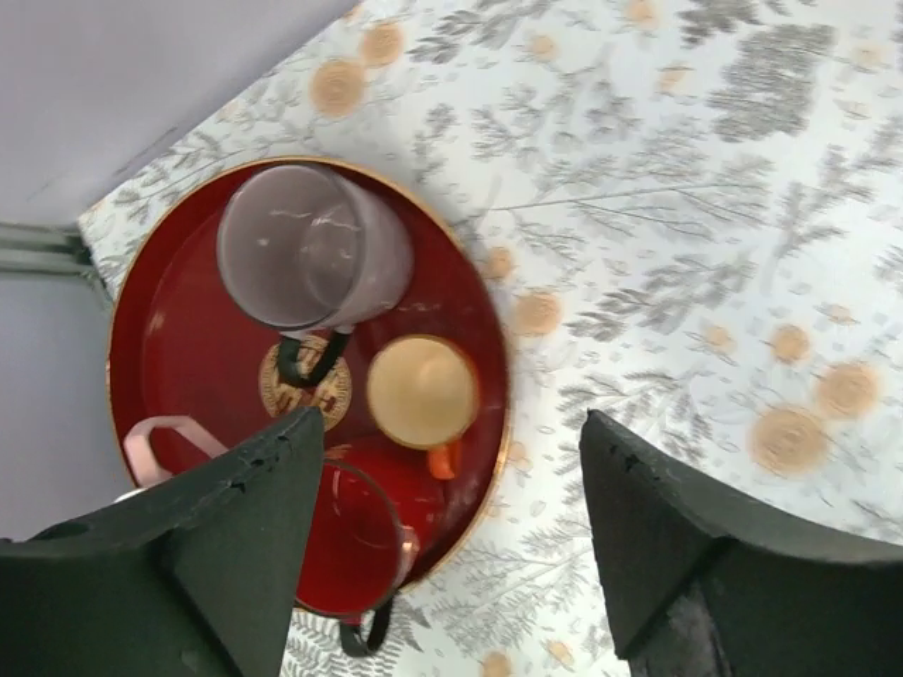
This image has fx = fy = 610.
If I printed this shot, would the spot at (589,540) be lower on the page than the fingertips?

yes

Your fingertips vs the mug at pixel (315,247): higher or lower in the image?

lower

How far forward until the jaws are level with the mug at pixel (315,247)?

21.4 cm

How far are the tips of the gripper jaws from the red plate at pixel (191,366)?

35.6 cm

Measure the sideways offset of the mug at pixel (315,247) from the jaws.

left by 8.8 cm

